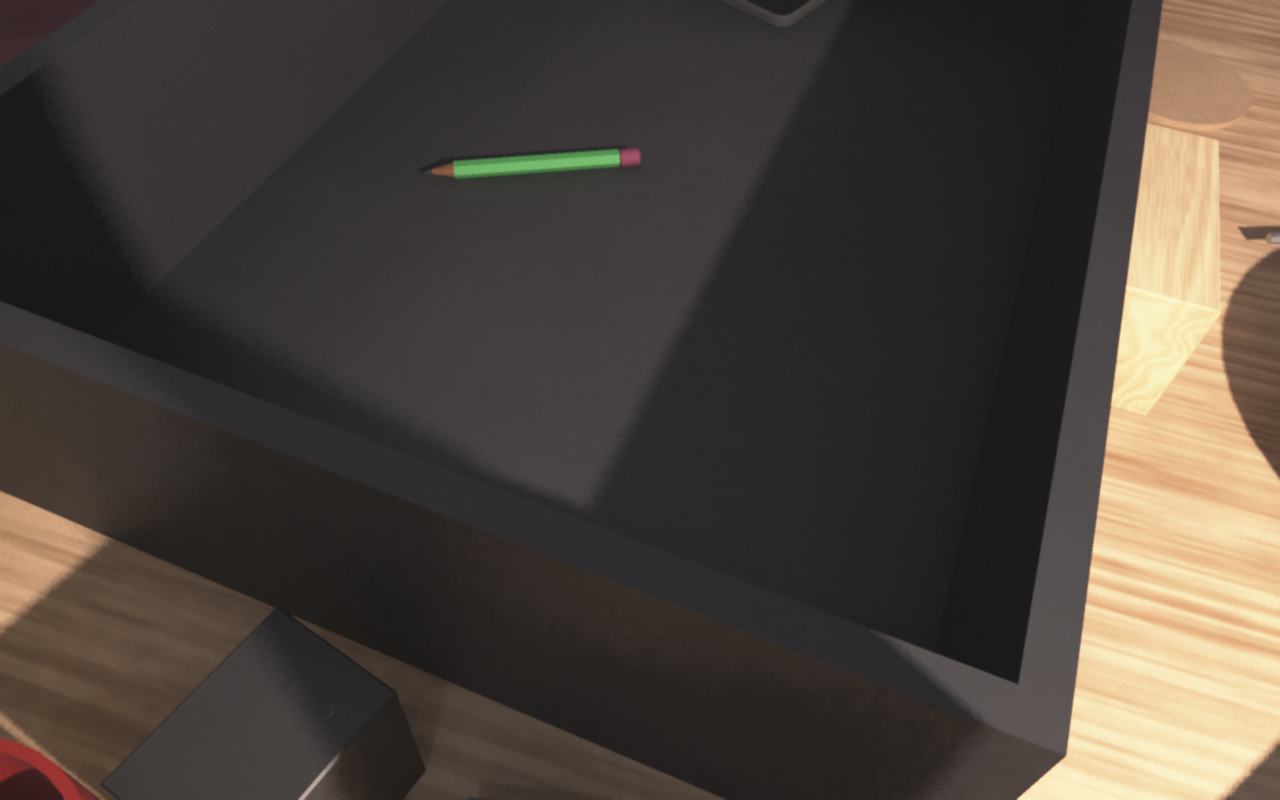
camera-to-pencil @ (539, 163) distance (mm) = 515
pixel (64, 165) distance from viewpoint (mm) = 388
Euclidean the pencil @ (539, 163)–the coaster @ (1196, 90) (mm) = 403
more remote of the coaster @ (1196, 90) and pixel (1125, 339) = coaster @ (1196, 90)
3D dist pixel (882, 3) to pixel (1001, 713) (mm) = 539
farther from camera (pixel (164, 459) vs pixel (1001, 713)) = pixel (164, 459)
lens-to-pixel (236, 281) distance (mm) = 462
